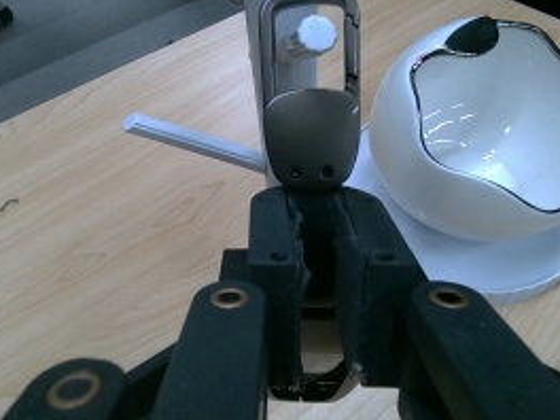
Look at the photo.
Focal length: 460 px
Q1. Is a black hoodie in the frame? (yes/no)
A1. no

